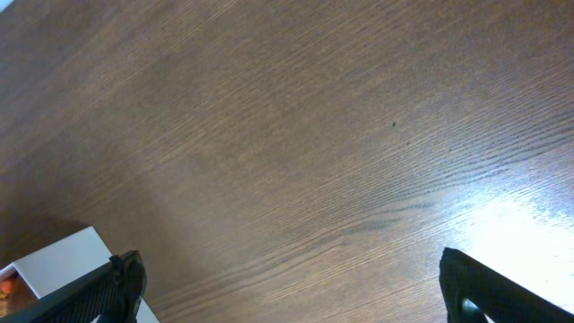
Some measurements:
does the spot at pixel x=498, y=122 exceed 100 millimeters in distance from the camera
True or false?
True
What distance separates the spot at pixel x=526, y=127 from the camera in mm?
271 millimeters
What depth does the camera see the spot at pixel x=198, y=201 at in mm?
336 millimeters
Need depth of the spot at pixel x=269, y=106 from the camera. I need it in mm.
306 millimeters
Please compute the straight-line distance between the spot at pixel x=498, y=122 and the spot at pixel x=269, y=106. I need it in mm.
222 millimeters
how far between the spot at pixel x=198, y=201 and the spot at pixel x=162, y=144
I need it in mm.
77 millimeters
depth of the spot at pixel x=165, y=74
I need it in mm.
319 millimeters
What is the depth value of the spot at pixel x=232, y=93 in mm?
311 millimeters
